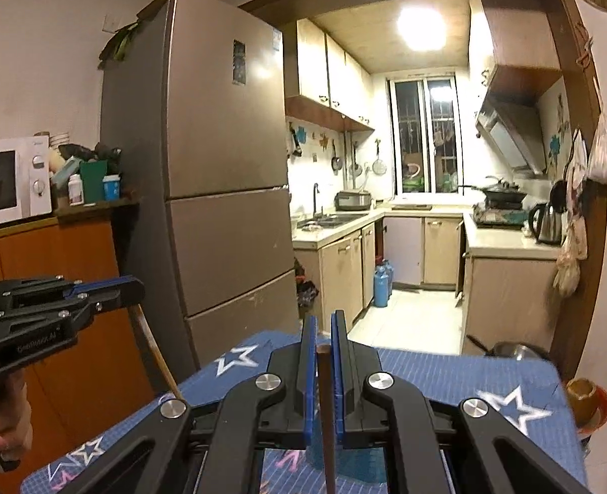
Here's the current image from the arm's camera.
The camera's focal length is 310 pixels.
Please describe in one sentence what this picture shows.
The picture shows a black gripper over a table with a blue, star-patterned cloth, with a tall refrigerator and a narrow kitchen in the background.
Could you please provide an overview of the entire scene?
In the foreground, a black gripper is positioned around a thin brown stick above a table covered with a blue cloth bearing white stars, and part of another black device and a hand appear at the left edge. A tall refrigerator stands on the left beside an orange-brown cabinet holding a white microwave. Beyond them is a lit kitchen with pale cabinets, a sink, a stove with a pan, a kettle and a window at the far end.
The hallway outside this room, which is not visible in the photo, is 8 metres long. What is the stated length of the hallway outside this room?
8 metres
Please tell me the depth of the point at column 362, row 465 as seen from the camera. Answer in m.
0.33 m
